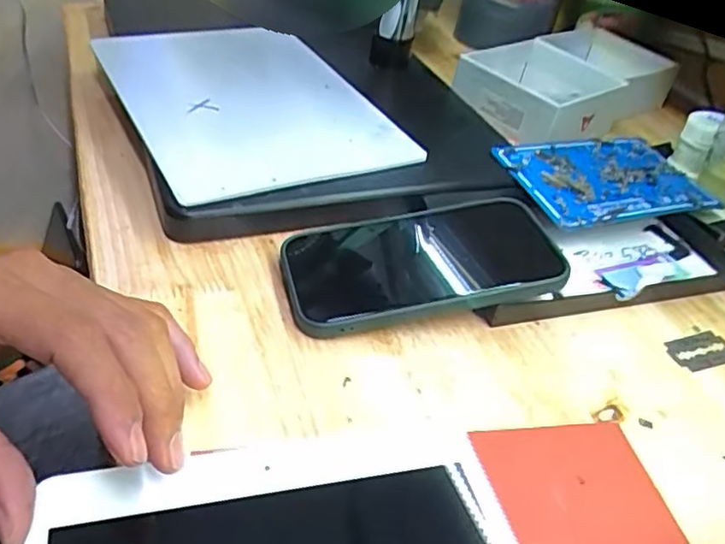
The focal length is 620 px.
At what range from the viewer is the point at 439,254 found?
0.662 m

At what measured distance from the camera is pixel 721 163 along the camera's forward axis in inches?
17.86

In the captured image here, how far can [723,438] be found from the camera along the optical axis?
30.5 cm

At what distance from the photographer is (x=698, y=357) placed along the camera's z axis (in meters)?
0.347

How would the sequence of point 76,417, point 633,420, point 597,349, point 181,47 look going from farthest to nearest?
1. point 181,47
2. point 76,417
3. point 597,349
4. point 633,420

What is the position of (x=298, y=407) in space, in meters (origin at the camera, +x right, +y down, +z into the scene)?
(-0.029, 0.062, 0.283)

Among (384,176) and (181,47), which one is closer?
(384,176)

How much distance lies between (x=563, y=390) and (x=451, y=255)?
353 millimetres

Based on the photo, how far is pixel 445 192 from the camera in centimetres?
39.8

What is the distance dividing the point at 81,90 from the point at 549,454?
40.8 cm

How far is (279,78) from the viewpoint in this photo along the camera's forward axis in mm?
447

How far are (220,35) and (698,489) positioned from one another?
0.416 metres

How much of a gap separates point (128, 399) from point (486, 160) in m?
0.305

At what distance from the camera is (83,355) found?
7.72 inches

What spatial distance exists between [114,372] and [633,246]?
13.04 inches

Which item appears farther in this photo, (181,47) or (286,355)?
(181,47)

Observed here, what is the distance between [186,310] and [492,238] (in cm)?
36.7

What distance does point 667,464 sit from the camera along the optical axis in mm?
294

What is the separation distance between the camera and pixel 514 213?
1.842 ft

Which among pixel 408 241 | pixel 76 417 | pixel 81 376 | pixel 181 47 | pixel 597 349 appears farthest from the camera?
pixel 408 241

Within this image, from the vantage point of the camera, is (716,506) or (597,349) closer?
(716,506)

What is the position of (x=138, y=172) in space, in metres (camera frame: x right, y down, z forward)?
(-0.149, -0.066, 0.406)

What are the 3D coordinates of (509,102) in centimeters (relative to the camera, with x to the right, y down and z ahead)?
(10.8, -12.6, 47.1)
